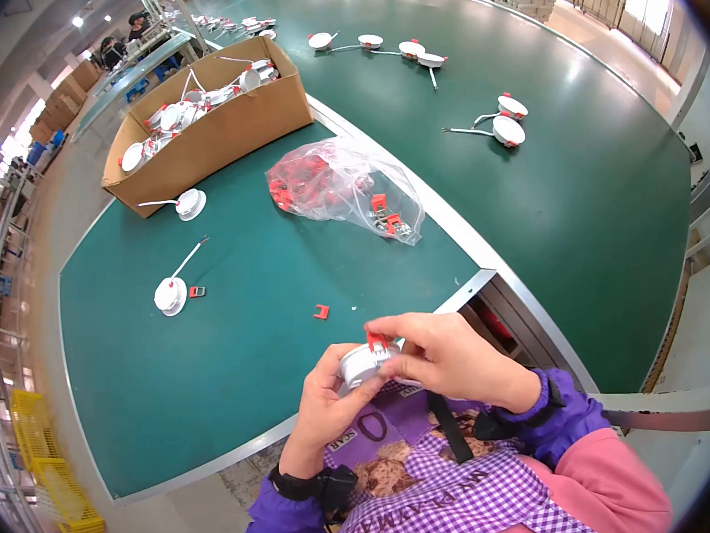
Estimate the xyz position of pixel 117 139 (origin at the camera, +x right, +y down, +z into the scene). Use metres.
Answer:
(-0.586, -0.316, 0.442)

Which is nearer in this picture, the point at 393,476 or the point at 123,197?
the point at 393,476

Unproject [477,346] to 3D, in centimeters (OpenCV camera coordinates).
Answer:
(10.0, 6.5, 20.4)

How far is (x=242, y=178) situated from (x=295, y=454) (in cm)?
48.6

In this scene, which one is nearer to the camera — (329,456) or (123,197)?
(329,456)

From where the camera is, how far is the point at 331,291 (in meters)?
0.392

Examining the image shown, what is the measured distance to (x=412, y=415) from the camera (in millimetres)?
364

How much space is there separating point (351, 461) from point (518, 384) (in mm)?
284

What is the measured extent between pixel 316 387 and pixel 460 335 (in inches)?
5.67

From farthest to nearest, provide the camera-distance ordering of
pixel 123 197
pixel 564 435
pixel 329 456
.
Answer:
pixel 123 197, pixel 329 456, pixel 564 435

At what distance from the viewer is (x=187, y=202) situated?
18.69 inches

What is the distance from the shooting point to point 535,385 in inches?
8.42

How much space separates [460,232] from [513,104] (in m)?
0.366

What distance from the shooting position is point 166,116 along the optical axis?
0.519m

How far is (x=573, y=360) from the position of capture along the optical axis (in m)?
0.311

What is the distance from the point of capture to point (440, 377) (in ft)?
0.690

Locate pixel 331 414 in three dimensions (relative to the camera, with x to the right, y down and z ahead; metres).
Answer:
(-0.021, 0.145, 0.243)

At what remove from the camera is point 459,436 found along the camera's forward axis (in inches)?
11.76

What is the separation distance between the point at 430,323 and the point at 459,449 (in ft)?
0.691

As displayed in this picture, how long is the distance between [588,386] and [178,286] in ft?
2.343

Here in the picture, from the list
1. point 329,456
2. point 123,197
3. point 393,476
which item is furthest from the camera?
point 123,197

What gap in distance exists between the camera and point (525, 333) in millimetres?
399
